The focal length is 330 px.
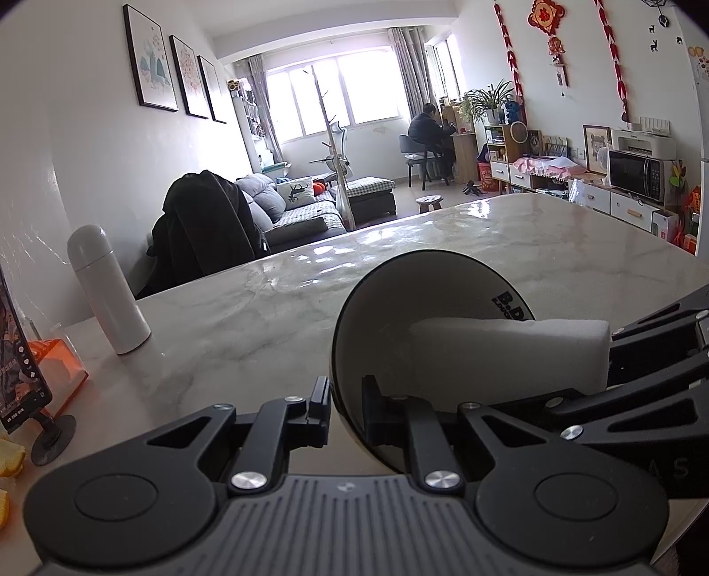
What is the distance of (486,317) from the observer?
0.563 ft

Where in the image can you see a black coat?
(204, 226)

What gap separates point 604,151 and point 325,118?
2.41 meters

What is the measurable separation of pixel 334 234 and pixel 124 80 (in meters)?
1.35

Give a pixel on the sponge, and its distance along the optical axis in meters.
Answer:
(509, 349), 0.126 meters

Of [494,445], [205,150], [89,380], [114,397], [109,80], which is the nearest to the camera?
[494,445]

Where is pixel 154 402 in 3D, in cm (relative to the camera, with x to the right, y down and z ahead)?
(-19.1, 9.8, 27.9)

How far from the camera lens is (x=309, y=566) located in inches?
1.44

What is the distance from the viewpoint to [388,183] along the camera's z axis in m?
3.20

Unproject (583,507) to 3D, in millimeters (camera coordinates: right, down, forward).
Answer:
(44, 38, 40)

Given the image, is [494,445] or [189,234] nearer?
[494,445]

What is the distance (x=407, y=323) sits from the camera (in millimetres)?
167

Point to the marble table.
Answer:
[265, 301]

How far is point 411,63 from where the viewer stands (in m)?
3.93

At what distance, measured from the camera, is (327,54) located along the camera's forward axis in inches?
150.78

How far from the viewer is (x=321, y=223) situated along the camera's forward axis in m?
1.38

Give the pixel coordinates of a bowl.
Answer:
[399, 319]

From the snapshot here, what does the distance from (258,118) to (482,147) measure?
121.33 inches

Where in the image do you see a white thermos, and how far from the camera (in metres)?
(106, 288), 0.351 metres

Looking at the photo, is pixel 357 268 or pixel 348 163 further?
pixel 348 163

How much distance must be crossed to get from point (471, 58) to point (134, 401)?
4537 mm

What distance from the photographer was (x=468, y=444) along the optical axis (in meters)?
0.08
